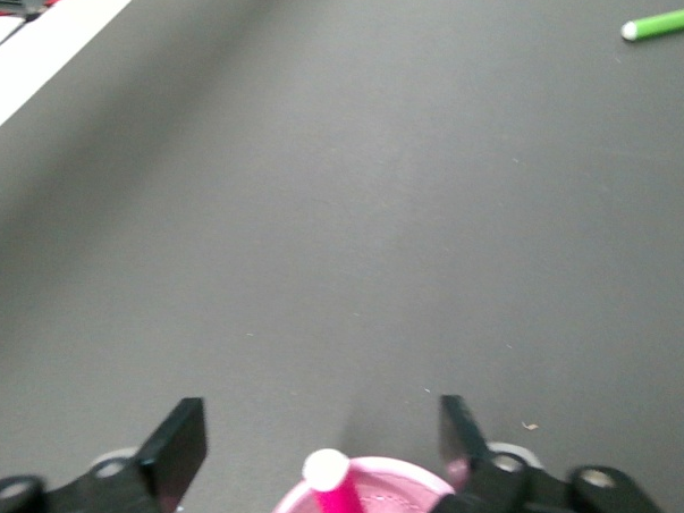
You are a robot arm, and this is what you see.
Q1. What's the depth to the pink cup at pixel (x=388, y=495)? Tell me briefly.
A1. Looks like 0.181 m.

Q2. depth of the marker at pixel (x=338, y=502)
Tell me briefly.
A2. 0.158 m, roughly.

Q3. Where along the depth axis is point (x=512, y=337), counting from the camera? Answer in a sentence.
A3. That's 0.282 m.

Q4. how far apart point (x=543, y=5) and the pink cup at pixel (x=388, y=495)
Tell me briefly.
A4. Roughly 0.531 m.

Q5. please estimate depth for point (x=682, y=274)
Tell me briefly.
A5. Estimated at 0.292 m.

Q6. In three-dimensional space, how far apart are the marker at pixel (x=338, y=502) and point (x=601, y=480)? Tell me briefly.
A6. Approximately 0.095 m.

